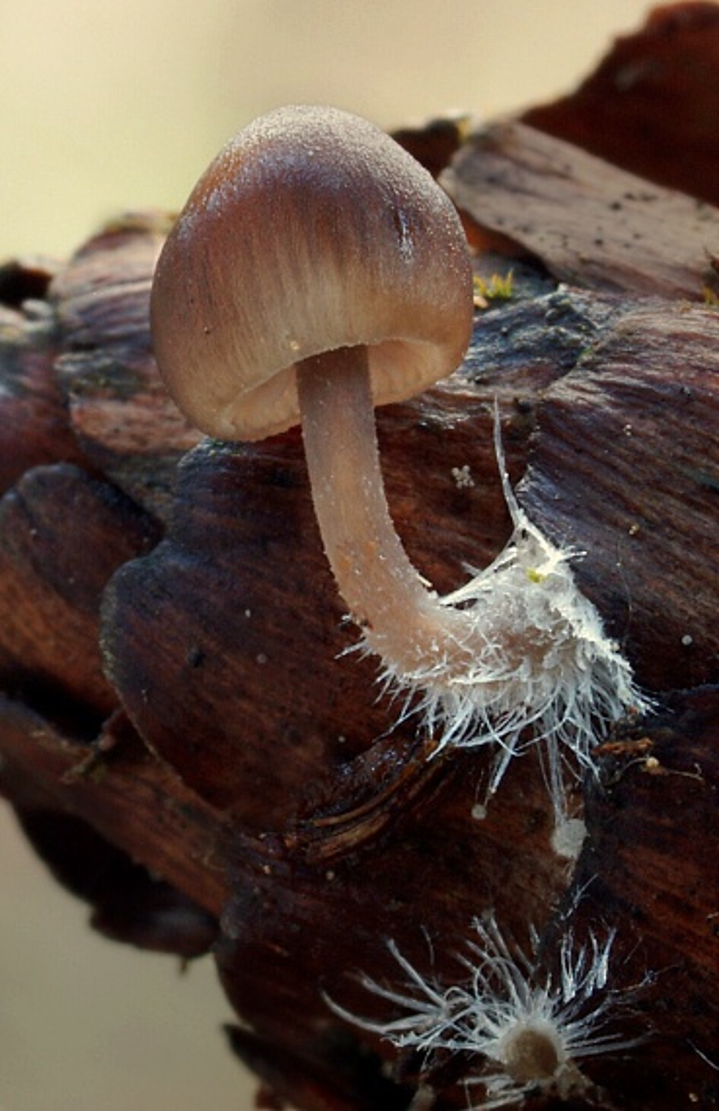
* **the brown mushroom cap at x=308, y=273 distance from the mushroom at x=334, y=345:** 0.1 inches
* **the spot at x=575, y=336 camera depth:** 2.9 inches
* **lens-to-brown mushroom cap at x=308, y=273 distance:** 2.5 inches
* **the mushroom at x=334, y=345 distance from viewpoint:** 2.6 inches
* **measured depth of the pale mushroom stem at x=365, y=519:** 2.7 inches
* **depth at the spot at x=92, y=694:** 3.1 inches
